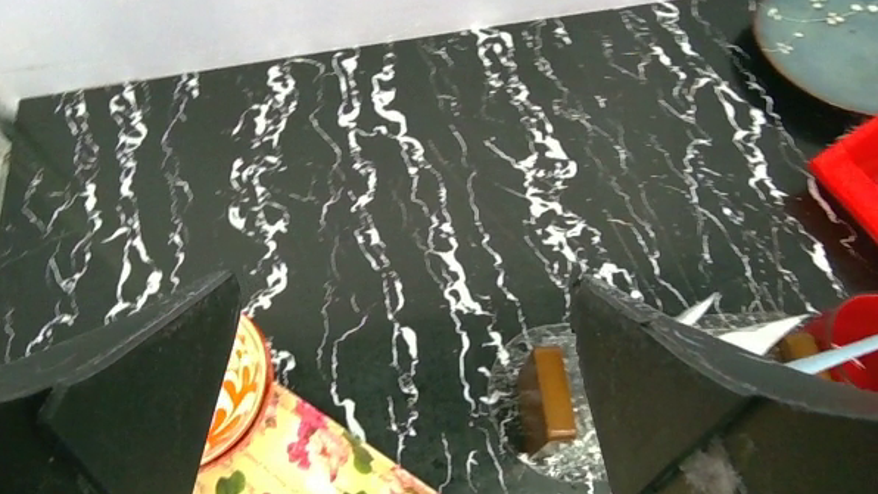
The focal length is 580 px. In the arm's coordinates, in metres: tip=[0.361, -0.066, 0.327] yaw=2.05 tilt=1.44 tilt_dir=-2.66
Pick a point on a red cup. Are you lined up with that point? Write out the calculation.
Red cup: pixel (846, 323)
Spot straight below the gripper: (405, 469)
Error right in the picture: about 0.315 m
Error up in the picture: about 0.089 m
Picture right, in the arm's axes = (cos(yaw), sin(yaw)) = (cos(2.05), sin(2.05)) = (-0.461, 0.887)
Picture up, in the arm's axes = (-sin(yaw), cos(yaw)) = (-0.887, -0.461)
Move = error right * picture right + error up * picture up = 0.315 * (-0.461, 0.887) + 0.089 * (-0.887, -0.461) = (-0.224, 0.238) m
New position = tip + move = (0.361, -0.066) + (-0.224, 0.238) = (0.137, 0.172) m
Distance to move = sqrt((-0.224)^2 + 0.238^2) = 0.327 m
Lined up (within 0.02 m)? 0.327 >= 0.02, so no
